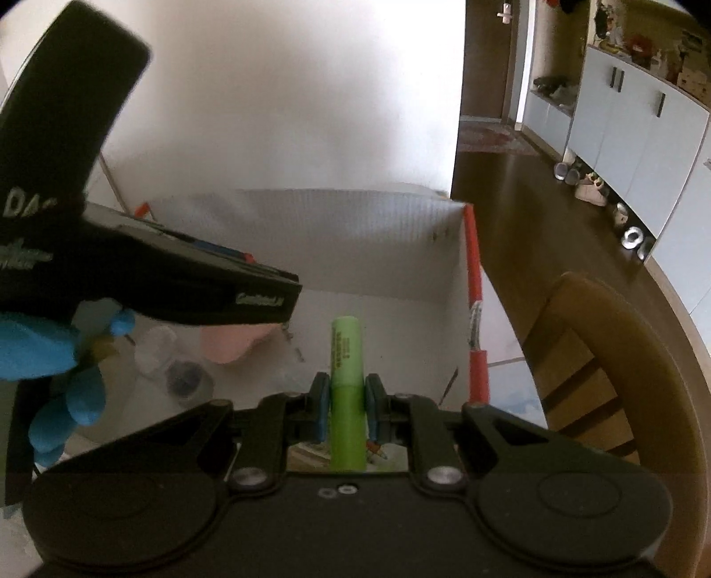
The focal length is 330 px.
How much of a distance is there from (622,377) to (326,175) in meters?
1.071

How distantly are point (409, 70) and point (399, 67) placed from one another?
0.113 feet

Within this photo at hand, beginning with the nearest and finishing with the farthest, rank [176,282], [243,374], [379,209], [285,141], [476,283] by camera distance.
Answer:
[176,282], [476,283], [379,209], [243,374], [285,141]

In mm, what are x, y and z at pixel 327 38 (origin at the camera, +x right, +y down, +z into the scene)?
(-59, -761, 725)

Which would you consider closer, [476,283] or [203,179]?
[476,283]

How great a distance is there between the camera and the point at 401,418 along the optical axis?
93 mm

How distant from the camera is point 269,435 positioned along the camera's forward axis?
0.071 meters

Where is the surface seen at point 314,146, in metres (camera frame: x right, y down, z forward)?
(-0.111, -0.520, 1.013)

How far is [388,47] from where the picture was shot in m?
0.757

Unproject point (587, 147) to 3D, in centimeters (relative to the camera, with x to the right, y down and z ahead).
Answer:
(153.1, -99.2, 152.3)

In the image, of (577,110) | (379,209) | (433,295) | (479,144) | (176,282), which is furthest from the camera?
(479,144)

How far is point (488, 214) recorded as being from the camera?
156.2cm

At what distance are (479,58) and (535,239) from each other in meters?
1.678

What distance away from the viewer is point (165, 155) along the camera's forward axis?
94.8 centimetres

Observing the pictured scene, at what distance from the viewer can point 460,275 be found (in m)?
0.207

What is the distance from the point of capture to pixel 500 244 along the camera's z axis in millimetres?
1417

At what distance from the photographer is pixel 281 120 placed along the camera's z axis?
0.925 m

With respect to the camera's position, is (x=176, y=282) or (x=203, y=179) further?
(x=203, y=179)

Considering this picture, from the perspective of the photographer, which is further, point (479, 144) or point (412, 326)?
point (479, 144)

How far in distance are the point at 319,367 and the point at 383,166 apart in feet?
3.276

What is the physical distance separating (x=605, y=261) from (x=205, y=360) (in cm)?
179.9

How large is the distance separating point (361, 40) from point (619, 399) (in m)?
1.020

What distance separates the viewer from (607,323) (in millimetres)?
254
